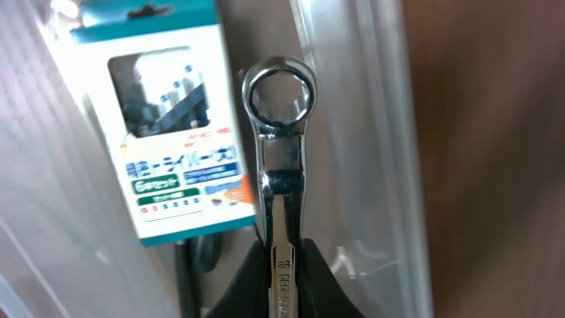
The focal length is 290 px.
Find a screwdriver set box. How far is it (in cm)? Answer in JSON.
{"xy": [150, 48], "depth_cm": 14.9}
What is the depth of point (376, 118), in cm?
22.5
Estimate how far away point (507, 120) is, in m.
0.244
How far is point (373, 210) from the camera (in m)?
0.251
